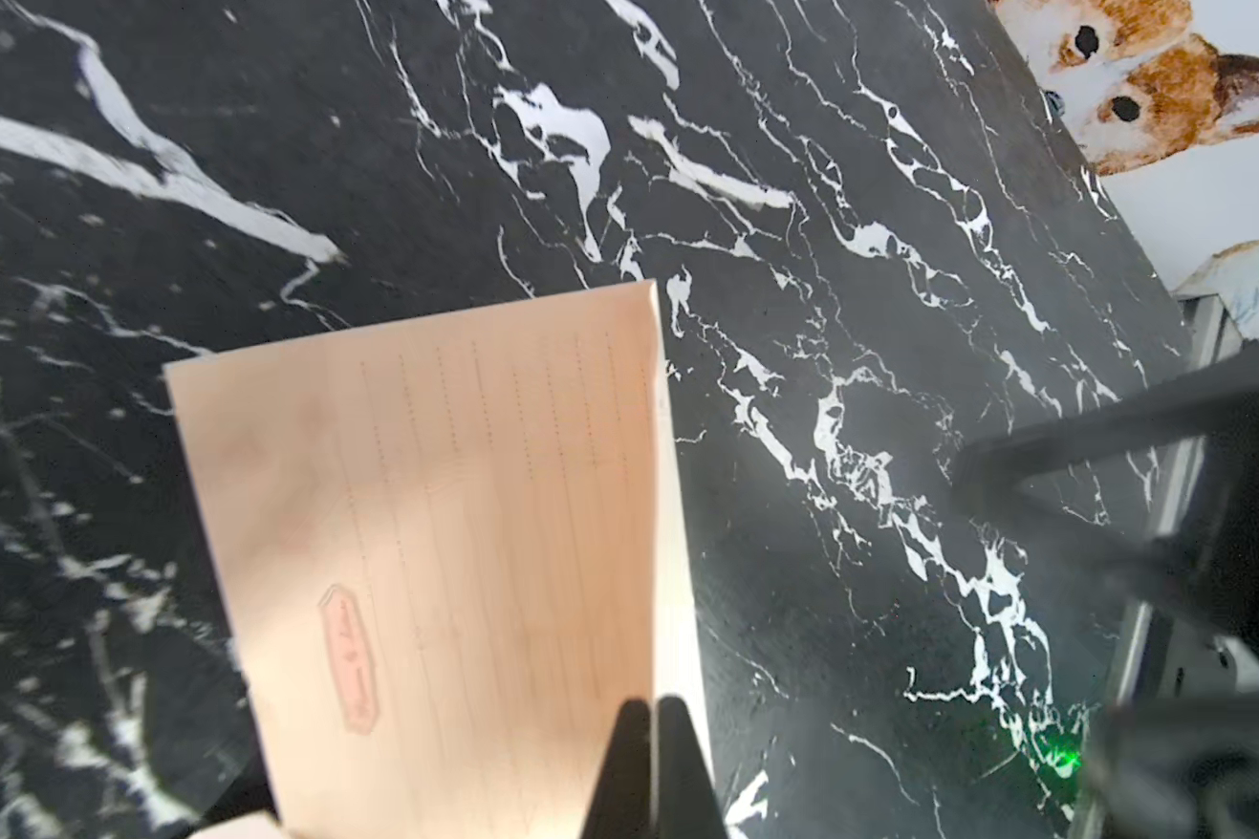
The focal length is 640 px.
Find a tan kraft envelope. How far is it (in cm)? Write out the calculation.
Position in the image: (438, 465)
Edge pixels: (240, 659), (688, 577)
Apparent span = √((688 − 240)² + (659 − 577)²) = 455 px
Actual span ≈ 12.0 cm
Depth = focal length × actual span / apparent span = 640 × 12.0 / 455 = 16.9 cm
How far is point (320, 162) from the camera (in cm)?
17.0
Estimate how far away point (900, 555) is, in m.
0.256
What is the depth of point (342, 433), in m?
0.162
